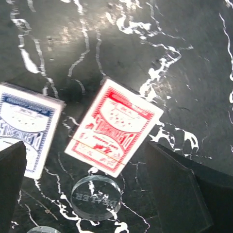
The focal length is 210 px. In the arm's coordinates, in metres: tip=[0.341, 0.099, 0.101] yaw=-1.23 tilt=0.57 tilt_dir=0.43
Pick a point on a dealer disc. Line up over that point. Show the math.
Dealer disc: at (95, 196)
Going straight down, the gripper lands at: (89, 117)
Gap right in the picture ≈ 0.006 m
Gap up in the picture ≈ -0.107 m
Picture right, in the arm's axes = (cos(yaw), sin(yaw)) = (cos(-1.23), sin(-1.23)) = (0.334, -0.942)
Picture up, in the arm's axes = (-sin(yaw), cos(yaw)) = (0.942, 0.334)
Move = gap right · picture right + gap up · picture up = 0.006 · (0.334, -0.942) + (-0.107) · (0.942, 0.334) = (-0.099, -0.041) m
Goal = tip + move = (0.341, 0.099) + (-0.099, -0.041) = (0.242, 0.058) m
Length of the move = √((-0.099)² + (-0.041)²) = 0.107 m
Lined up already (within 0.02 m)? 0.107 ≥ 0.02, so no
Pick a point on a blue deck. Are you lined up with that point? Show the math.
Blue deck: at (20, 128)
Going straight down, the gripper lands at: (89, 117)
Gap right in the picture ≈ -0.071 m
Gap up in the picture ≈ -0.012 m
Picture right, in the arm's axes = (cos(yaw), sin(yaw)) = (cos(-1.23), sin(-1.23)) = (0.334, -0.942)
Picture up, in the arm's axes = (-sin(yaw), cos(yaw)) = (0.942, 0.334)
Move = gap right · picture right + gap up · picture up = -0.071 · (0.334, -0.942) + (-0.012) · (0.942, 0.334) = (-0.035, 0.063) m
Goal = tip + move = (0.341, 0.099) + (-0.035, 0.063) = (0.306, 0.162) m
Length of the move = √((-0.035)² + 0.063²) = 0.072 m
Lined up (within 0.02 m)? 0.072 ≥ 0.02, so no
